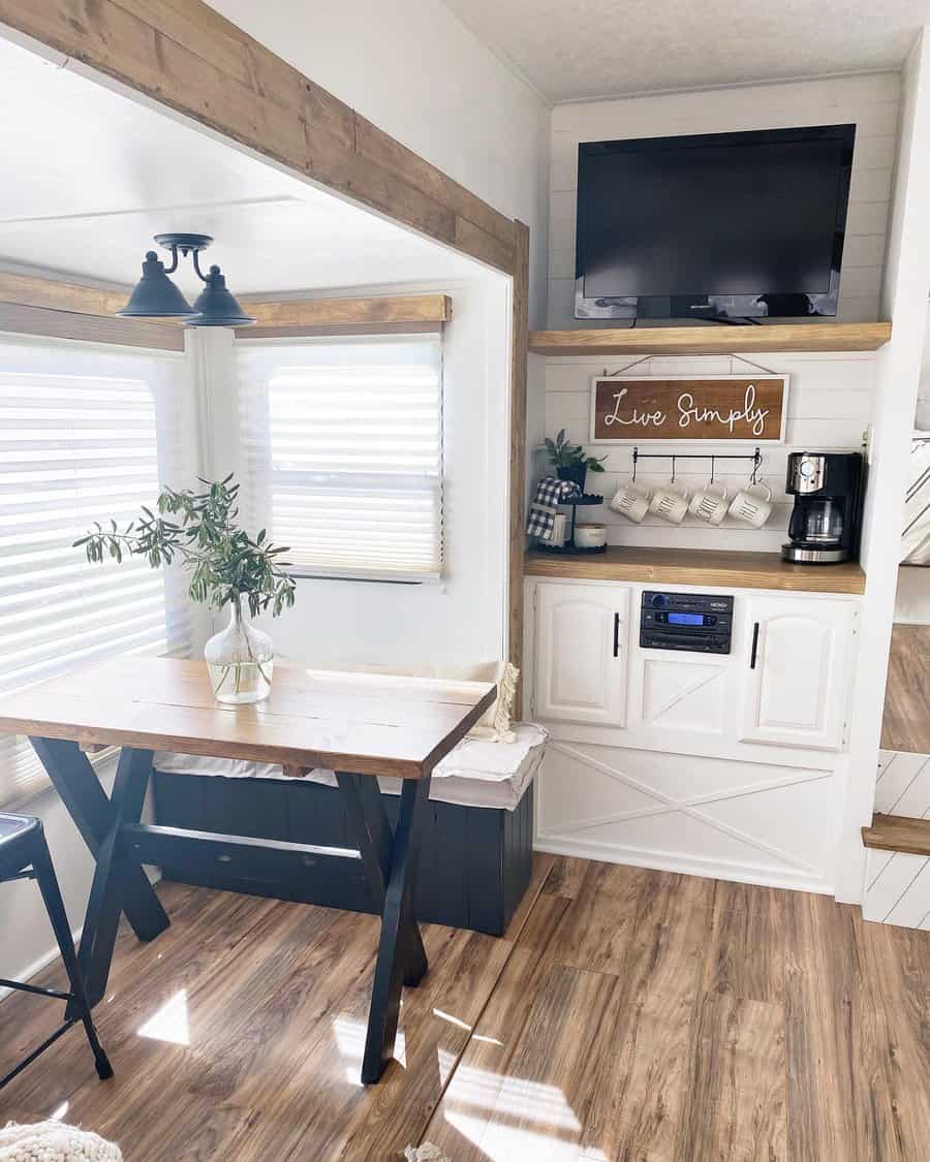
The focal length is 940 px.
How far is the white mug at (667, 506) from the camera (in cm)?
360.4
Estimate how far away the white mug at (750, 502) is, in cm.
351.6
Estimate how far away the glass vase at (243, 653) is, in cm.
255.7
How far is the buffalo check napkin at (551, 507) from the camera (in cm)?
354.9
